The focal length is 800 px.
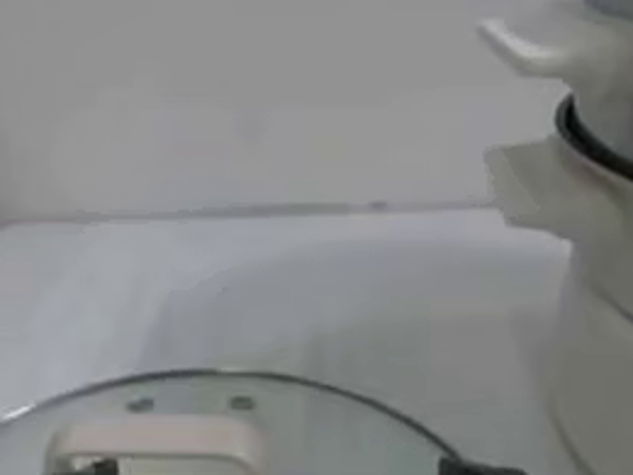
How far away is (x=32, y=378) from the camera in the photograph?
45.4 cm

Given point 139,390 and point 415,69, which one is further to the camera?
point 415,69

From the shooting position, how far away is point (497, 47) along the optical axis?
1.036ft

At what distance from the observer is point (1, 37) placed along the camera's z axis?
62.5 centimetres

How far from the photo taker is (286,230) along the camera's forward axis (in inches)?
25.56

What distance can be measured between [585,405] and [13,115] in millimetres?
500

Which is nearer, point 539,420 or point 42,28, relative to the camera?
point 539,420

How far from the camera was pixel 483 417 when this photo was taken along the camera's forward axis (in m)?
0.414

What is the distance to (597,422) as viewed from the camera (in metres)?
0.351

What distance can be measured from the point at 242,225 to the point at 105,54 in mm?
174

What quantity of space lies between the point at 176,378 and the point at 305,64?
29.8 cm

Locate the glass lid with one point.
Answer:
[161,468]

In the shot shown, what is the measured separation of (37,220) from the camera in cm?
68.1

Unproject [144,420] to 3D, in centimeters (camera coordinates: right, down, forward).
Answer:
(-6.6, 7.0, 29.8)

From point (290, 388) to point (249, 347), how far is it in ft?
0.203

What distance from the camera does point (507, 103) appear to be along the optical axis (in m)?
0.648

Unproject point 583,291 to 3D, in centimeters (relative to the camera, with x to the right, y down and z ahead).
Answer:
(11.4, 2.4, 35.8)
